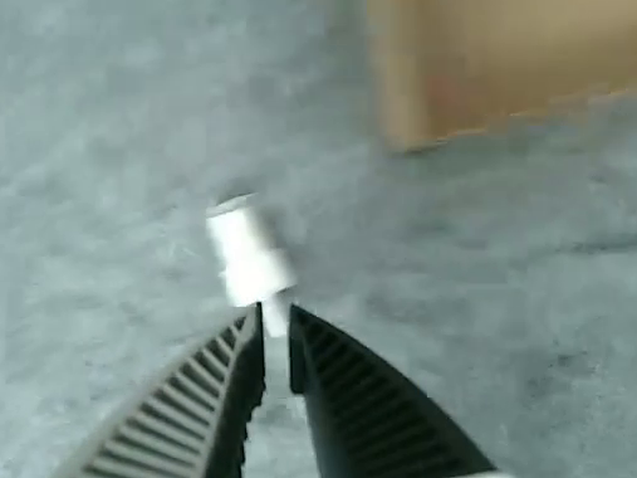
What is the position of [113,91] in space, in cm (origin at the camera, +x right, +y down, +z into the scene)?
(-8.8, -6.3, 24.8)

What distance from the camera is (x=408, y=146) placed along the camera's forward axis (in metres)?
0.24

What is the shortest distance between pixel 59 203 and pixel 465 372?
19.3 centimetres

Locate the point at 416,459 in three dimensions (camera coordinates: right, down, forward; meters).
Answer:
(0.015, 0.035, 0.088)

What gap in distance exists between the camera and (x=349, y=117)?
0.24m

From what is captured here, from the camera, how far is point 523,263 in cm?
23.4

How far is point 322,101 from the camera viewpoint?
23.8cm

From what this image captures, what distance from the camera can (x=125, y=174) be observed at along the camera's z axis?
250mm

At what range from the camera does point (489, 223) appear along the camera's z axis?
234 mm

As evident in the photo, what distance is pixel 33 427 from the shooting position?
26.7 centimetres

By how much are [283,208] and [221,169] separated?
31 mm

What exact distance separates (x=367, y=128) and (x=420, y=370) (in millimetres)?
106

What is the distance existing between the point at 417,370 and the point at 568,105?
5.09 inches

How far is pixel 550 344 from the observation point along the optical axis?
23.5 centimetres

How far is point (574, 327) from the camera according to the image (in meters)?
0.23

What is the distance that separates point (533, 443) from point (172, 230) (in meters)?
0.18

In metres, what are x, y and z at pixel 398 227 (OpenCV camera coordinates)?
(0.034, -0.005, 0.238)

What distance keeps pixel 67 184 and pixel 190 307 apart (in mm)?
76
